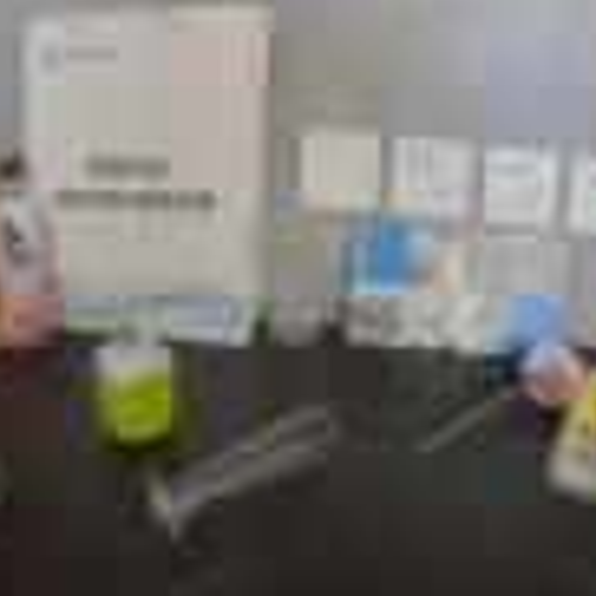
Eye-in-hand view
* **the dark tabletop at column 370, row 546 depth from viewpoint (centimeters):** 34.4
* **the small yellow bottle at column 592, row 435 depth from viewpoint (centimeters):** 36.5
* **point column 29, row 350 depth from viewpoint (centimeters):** 58.8
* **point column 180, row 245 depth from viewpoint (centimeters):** 59.3
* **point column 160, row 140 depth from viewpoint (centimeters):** 54.8
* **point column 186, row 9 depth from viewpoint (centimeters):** 49.0
